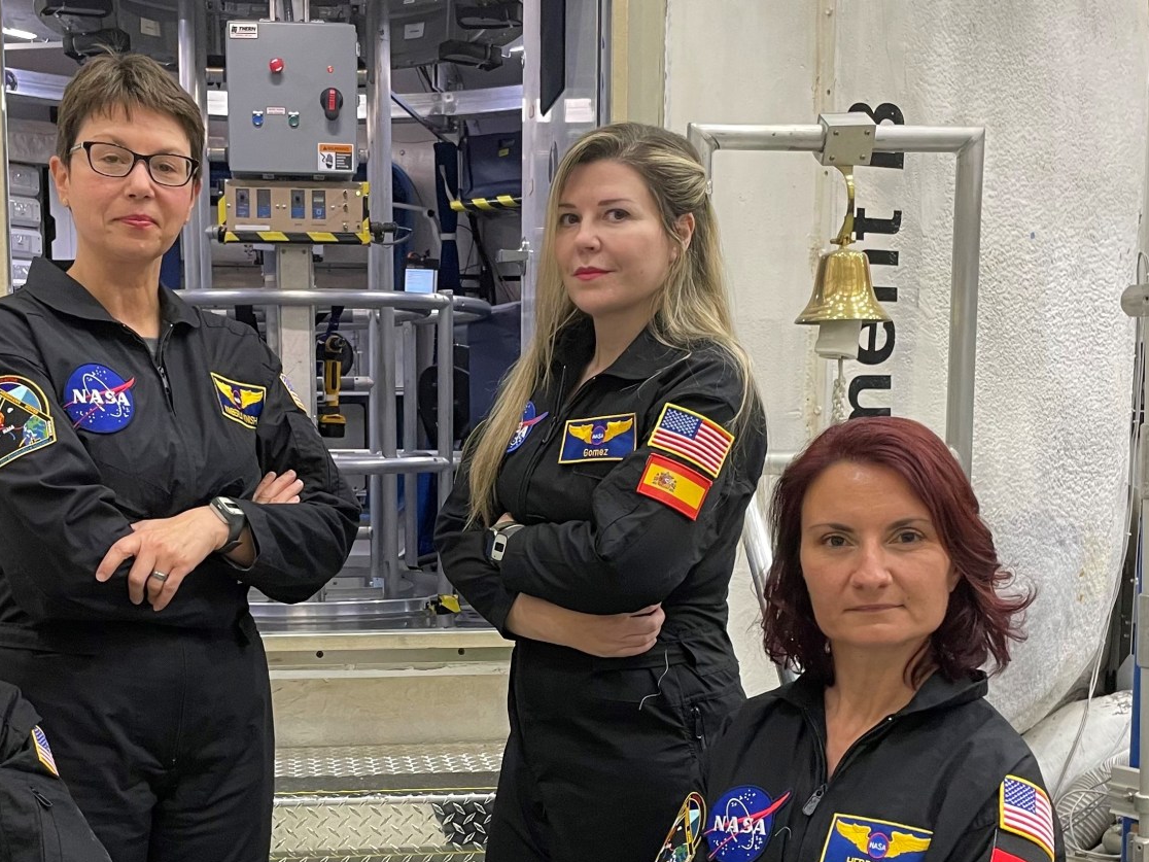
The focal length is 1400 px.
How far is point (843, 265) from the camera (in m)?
2.057
